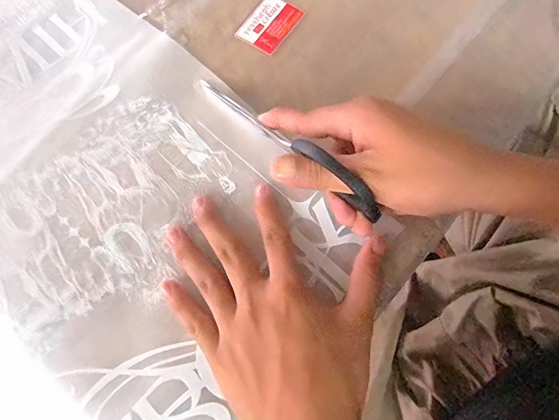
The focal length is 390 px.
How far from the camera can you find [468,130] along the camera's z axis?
28.4cm

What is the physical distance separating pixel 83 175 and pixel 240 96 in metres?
0.135

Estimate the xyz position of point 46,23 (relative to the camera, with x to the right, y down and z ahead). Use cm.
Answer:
(-20.5, -16.7, 35.4)

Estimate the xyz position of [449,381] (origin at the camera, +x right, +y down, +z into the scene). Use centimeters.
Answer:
(18.9, 18.8, 42.2)

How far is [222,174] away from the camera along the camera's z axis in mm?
302

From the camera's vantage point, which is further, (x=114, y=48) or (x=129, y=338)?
(x=114, y=48)

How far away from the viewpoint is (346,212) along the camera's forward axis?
0.249 metres

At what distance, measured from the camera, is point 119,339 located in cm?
27.9

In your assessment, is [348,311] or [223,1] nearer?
[348,311]

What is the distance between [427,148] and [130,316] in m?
0.226

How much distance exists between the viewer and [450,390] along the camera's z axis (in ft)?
1.366

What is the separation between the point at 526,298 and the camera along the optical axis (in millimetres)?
381

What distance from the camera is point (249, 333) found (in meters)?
0.239

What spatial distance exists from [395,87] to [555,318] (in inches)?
11.11

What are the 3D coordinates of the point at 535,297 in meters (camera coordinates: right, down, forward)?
(0.263, 0.089, 0.377)

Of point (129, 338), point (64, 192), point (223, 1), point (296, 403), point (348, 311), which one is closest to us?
point (296, 403)

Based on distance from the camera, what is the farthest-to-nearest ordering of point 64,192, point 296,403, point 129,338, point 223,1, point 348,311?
point 223,1
point 64,192
point 129,338
point 348,311
point 296,403

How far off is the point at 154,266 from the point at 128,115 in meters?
0.124

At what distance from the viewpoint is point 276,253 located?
26.0 centimetres

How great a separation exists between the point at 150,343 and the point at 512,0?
0.397 meters

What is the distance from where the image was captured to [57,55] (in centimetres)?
34.3

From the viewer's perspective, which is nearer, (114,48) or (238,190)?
(238,190)

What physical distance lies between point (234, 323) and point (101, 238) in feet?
0.411
